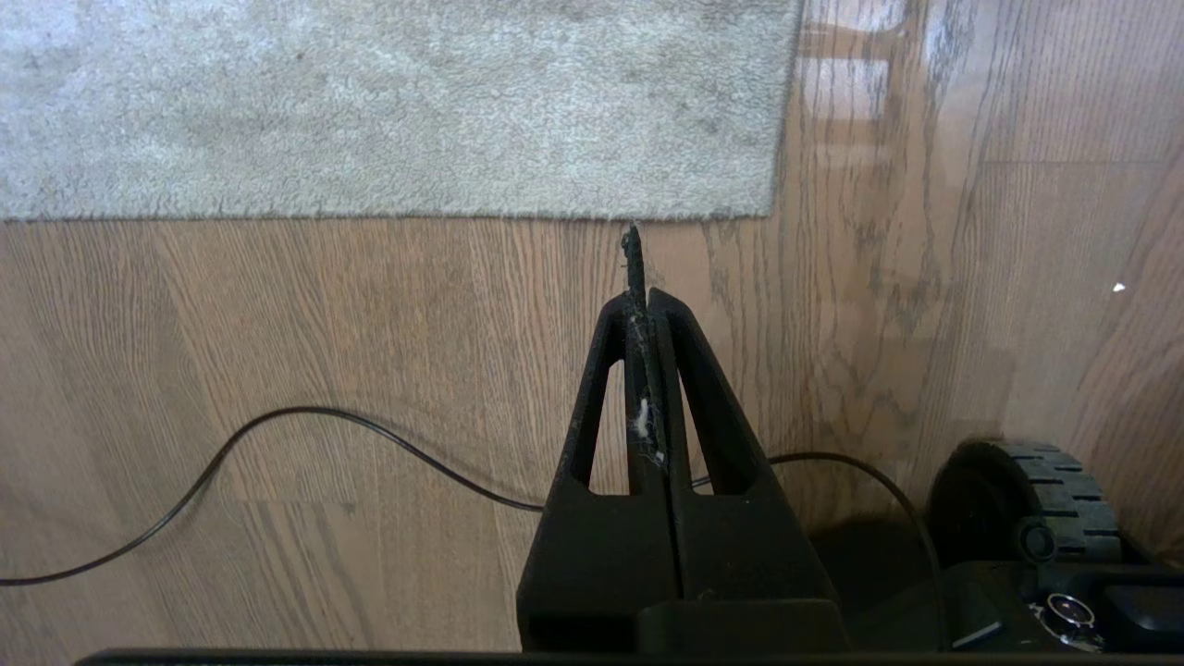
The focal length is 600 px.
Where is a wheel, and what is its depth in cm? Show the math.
Location: (1009, 484)
Opposite edges: (928, 503), (1103, 500)
Size in pixels = √((1103 - 928)² + (503 - 500)²) = 175 px
Actual size ≈ 13.5 cm
Distance = focal length × actual size / size in pixels = 600 × 13.5 / 175 = 46.3 cm
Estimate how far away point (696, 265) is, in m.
0.473
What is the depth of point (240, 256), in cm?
47.7
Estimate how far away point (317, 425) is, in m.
0.541
